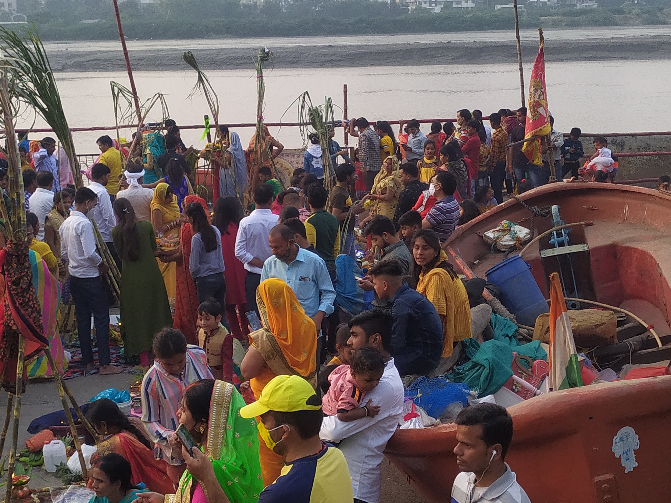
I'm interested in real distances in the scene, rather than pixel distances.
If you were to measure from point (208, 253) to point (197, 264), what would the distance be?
0.13 meters

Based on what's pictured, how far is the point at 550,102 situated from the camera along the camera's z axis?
34.4 meters

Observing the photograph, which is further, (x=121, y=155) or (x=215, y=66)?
(x=215, y=66)

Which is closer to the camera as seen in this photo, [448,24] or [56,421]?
[56,421]

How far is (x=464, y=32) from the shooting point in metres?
69.9

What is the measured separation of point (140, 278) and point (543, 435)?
17.7 feet

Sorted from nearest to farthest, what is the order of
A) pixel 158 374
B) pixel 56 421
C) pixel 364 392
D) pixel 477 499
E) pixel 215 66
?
pixel 477 499 → pixel 364 392 → pixel 158 374 → pixel 56 421 → pixel 215 66

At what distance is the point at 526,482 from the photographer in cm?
431

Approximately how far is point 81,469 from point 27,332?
1.08 metres

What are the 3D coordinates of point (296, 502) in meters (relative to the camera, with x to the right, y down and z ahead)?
(-0.12, 0.80, 3.22)

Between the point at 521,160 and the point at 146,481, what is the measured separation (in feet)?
35.5

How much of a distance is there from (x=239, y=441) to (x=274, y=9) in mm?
71326

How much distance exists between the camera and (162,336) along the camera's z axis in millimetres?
5160

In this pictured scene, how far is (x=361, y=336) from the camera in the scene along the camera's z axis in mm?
4612

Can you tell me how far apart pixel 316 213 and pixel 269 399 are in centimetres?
596

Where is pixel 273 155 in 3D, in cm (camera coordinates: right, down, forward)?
(-89, -140, 1498)

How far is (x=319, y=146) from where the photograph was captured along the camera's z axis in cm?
1539

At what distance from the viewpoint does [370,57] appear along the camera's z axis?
54829 millimetres

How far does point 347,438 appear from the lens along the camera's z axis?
4.39m

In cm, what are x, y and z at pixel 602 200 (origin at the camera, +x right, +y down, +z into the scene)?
(288, -54, 1081)

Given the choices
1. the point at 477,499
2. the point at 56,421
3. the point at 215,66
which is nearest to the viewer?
the point at 477,499

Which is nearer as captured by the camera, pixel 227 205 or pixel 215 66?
pixel 227 205

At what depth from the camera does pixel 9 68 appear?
590 centimetres
